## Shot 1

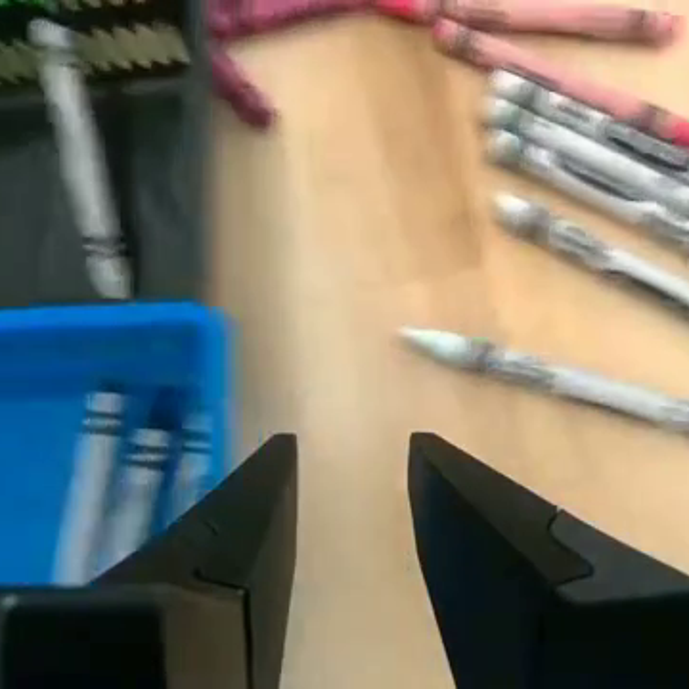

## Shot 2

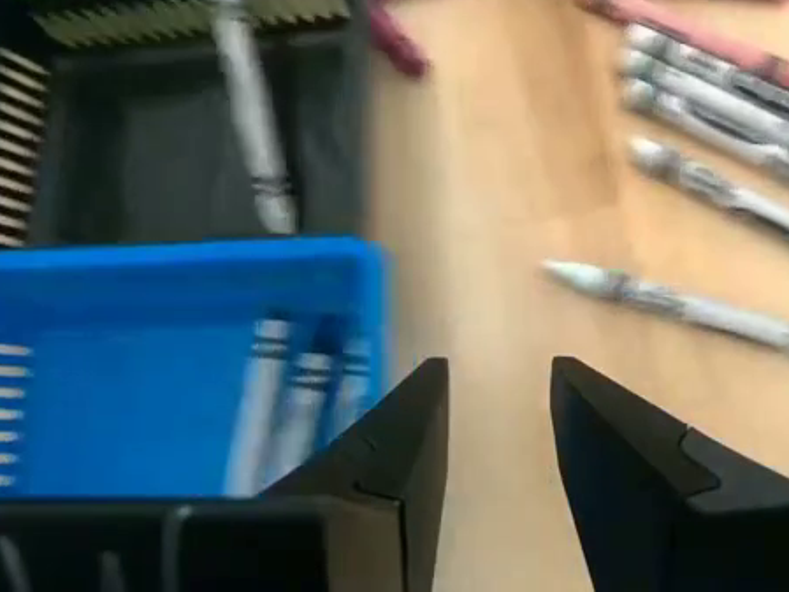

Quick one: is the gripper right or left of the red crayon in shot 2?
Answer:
left
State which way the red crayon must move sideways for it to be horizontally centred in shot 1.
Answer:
left
